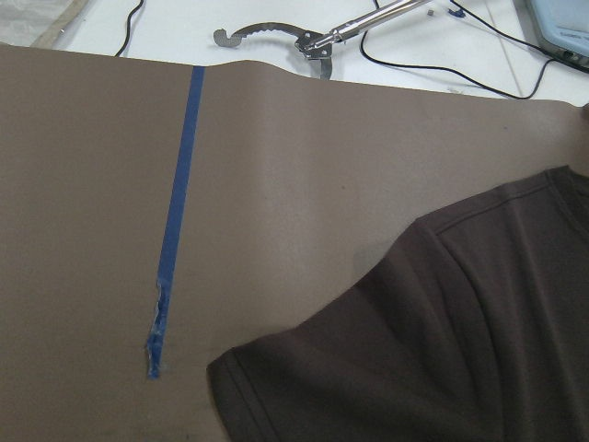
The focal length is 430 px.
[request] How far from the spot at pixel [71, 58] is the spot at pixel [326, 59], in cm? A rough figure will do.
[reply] Somewhere around 29 centimetres.
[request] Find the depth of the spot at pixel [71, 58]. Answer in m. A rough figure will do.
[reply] Its depth is about 0.36 metres.
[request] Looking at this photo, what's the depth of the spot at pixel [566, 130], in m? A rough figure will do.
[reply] Its depth is about 0.39 metres.
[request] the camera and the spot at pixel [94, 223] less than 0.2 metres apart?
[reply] Nope
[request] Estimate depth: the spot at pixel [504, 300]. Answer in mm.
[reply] The depth is 296 millimetres.
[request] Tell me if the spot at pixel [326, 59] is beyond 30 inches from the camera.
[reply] Nope
